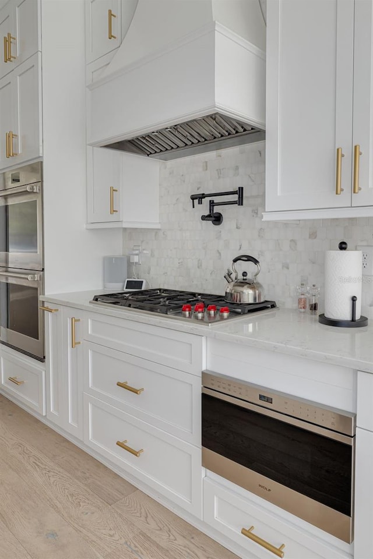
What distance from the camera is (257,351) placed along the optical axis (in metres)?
1.55

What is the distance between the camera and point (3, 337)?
3289mm

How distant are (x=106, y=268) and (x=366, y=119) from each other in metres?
2.01

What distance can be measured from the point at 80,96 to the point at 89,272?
46.0 inches

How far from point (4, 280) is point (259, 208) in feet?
6.58

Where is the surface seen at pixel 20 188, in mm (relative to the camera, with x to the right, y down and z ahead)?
(-1112, -608, 2863)

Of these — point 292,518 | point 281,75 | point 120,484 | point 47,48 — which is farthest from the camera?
point 47,48

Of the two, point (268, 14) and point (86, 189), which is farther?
point (86, 189)

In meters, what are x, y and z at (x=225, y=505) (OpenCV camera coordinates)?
(0.15, 0.89, 1.68)

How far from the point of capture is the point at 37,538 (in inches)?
71.8

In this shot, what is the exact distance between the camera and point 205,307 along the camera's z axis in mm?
2084

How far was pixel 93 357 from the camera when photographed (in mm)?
2369

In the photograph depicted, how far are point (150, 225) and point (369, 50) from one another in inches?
65.6

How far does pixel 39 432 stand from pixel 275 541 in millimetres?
1831

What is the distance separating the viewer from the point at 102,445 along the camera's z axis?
234cm

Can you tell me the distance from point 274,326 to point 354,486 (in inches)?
25.1

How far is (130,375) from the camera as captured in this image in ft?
6.94

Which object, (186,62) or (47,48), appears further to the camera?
(47,48)

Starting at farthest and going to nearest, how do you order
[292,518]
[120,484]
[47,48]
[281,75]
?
[47,48] → [120,484] → [281,75] → [292,518]

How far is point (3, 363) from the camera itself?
3.33 meters

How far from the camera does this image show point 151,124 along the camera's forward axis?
2.10 m

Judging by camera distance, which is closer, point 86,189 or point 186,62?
point 186,62

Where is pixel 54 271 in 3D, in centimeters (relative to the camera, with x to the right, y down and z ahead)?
(-86, -6, 279)
